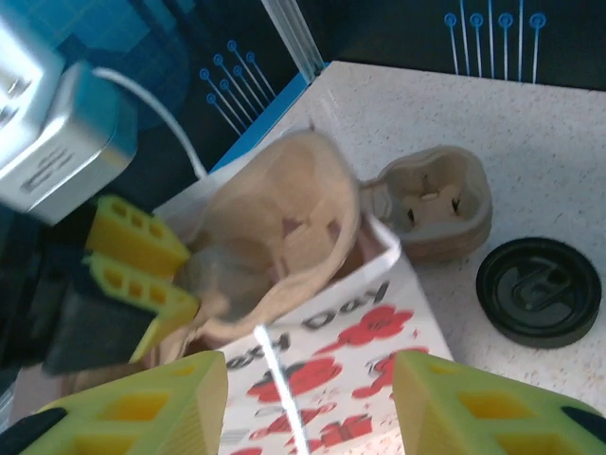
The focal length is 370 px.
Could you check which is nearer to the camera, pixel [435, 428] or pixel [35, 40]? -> pixel [435, 428]
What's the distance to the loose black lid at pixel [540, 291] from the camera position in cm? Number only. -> 31.6
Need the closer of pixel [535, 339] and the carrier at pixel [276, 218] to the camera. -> carrier at pixel [276, 218]
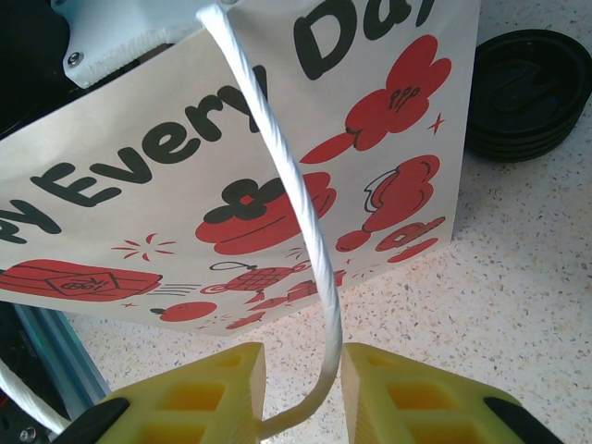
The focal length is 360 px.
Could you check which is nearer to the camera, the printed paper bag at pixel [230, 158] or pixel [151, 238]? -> printed paper bag at pixel [230, 158]
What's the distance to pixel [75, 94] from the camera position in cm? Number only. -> 12.0
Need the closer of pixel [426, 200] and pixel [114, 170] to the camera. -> pixel [114, 170]
